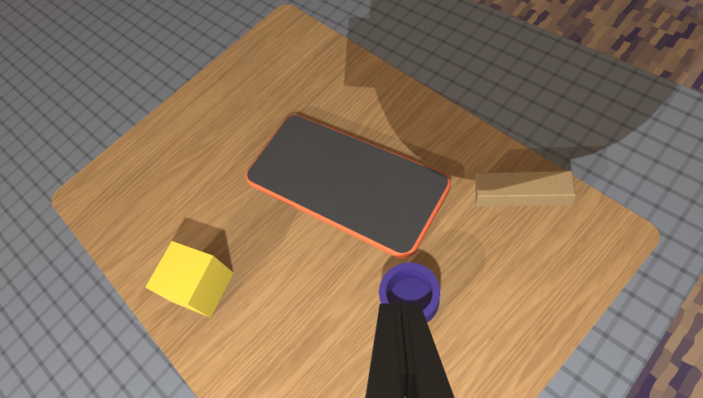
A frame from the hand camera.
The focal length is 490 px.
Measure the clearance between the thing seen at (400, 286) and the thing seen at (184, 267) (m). about 0.119 m
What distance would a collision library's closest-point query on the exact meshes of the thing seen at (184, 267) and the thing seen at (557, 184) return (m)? about 0.194 m
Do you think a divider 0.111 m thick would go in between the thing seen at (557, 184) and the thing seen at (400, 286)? no
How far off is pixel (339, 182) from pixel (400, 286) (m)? about 0.099 m
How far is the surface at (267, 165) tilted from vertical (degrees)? about 90°
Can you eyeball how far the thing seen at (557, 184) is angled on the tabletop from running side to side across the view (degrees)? about 4°
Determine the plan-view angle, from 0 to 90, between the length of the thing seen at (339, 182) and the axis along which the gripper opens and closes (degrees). about 29°
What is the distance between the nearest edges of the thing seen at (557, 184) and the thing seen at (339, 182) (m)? about 0.019 m
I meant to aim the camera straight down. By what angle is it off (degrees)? about 29°
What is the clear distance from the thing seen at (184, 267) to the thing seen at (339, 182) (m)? about 0.069 m
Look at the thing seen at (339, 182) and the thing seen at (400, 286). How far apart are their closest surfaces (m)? about 0.011 m
